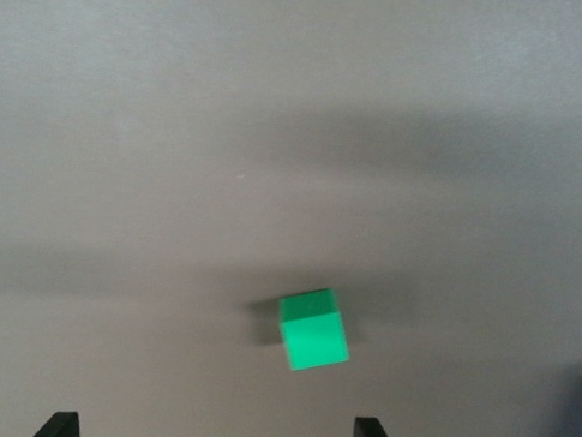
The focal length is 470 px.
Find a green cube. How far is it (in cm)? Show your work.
Location: (313, 329)
Edge pixels: (305, 293), (319, 365)
Apparent span = sqrt((319 - 305)^2 + (365 - 293)^2) = 73 px
Actual span ≈ 4.5 cm
Depth = focal length * actual span / apparent span = 470 * 4.5 / 73 = 29.0 cm
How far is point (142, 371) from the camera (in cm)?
32.3
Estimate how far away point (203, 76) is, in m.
0.25
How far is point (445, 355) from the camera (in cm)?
31.2
